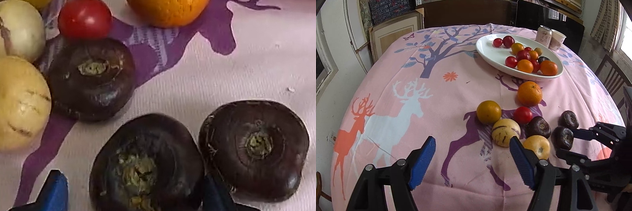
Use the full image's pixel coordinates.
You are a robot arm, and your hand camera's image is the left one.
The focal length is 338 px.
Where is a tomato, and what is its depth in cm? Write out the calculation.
Position in the image: (84, 18)
Opposite edges: (58, 18), (112, 16)
Apparent span = sqrt((112 - 58)**2 + (18 - 16)**2) = 54 px
True span ~ 2.8 cm
Distance = focal length * true span / apparent span = 338 * 2.8 / 54 = 17.5 cm
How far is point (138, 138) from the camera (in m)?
0.124
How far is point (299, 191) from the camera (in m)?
0.124
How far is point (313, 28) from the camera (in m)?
0.177
